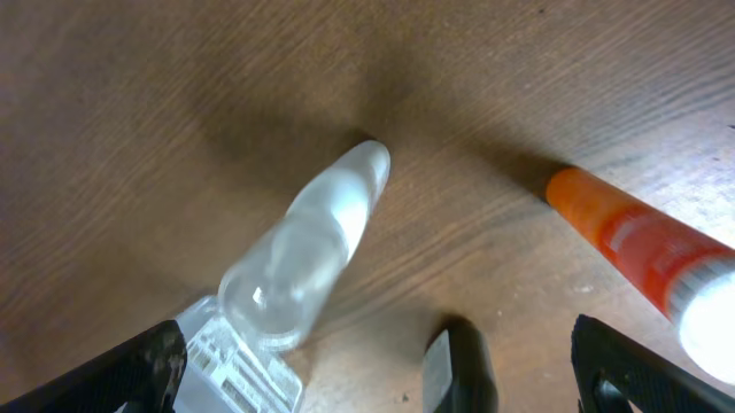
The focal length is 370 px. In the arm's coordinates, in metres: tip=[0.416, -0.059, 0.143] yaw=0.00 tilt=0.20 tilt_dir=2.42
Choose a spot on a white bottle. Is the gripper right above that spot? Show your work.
White bottle: at (277, 285)
Where the gripper would land: (402, 192)
Offset right in the picture ~ -0.030 m
Offset up in the picture ~ 0.003 m
Picture right, in the arm's axes = (cos(yaw), sin(yaw)) = (cos(0.00), sin(0.00)) = (1.000, 0.000)
Picture up, in the arm's axes = (-sin(yaw), cos(yaw)) = (0.000, 1.000)
Move = offset right * picture right + offset up * picture up = -0.030 * (1.000, 0.000) + 0.003 * (0.000, 1.000) = (-0.030, 0.003) m
Goal = tip + move = (0.416, -0.059) + (-0.030, 0.003) = (0.386, -0.056) m
Distance to move = sqrt((-0.030)**2 + 0.003**2) = 0.030 m
Lined up (within 0.02 m)? 0.030 >= 0.02, so no
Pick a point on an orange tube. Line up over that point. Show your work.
Orange tube: at (655, 247)
Where the gripper would land: (402, 192)
Offset right in the picture ~ 0.091 m
Offset up in the picture ~ 0.012 m (as if seen from straight overhead; perspective puts the point's pixel below the landing spot)
Picture right, in the arm's axes = (cos(yaw), sin(yaw)) = (cos(0.00), sin(0.00)) = (1.000, 0.000)
Picture up, in the arm's axes = (-sin(yaw), cos(yaw)) = (0.000, 1.000)
Move = offset right * picture right + offset up * picture up = 0.091 * (1.000, 0.000) + 0.012 * (0.000, 1.000) = (0.091, 0.012) m
Goal = tip + move = (0.416, -0.059) + (0.091, 0.012) = (0.507, -0.047) m
Distance to move = sqrt(0.091**2 + 0.012**2) = 0.092 m
Lined up already (within 0.02 m)? 0.092 >= 0.02, so no
